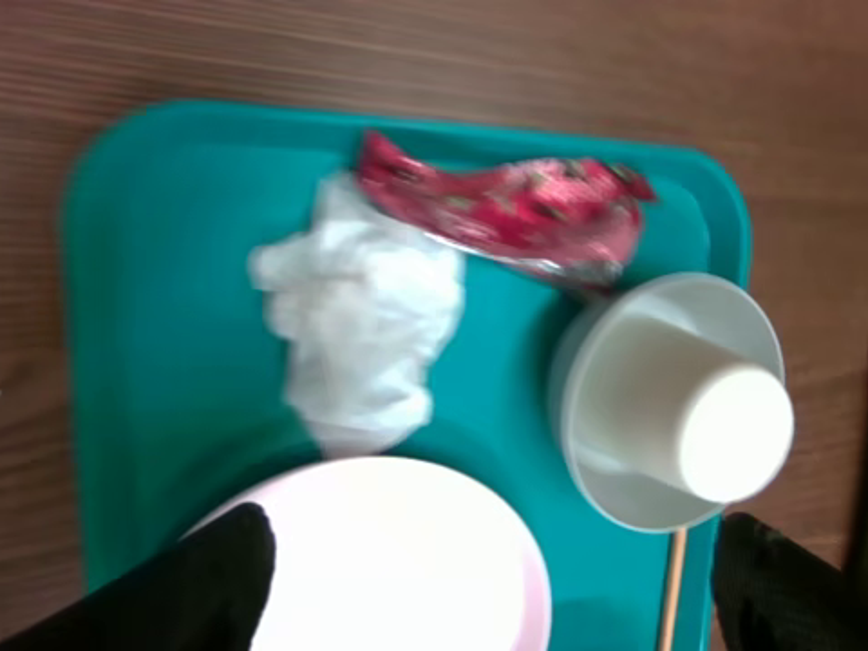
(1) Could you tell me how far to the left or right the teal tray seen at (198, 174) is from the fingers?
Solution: left by 11.6 centimeters
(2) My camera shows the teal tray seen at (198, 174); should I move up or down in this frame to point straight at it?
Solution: up
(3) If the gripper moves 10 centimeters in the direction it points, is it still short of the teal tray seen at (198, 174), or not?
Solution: yes
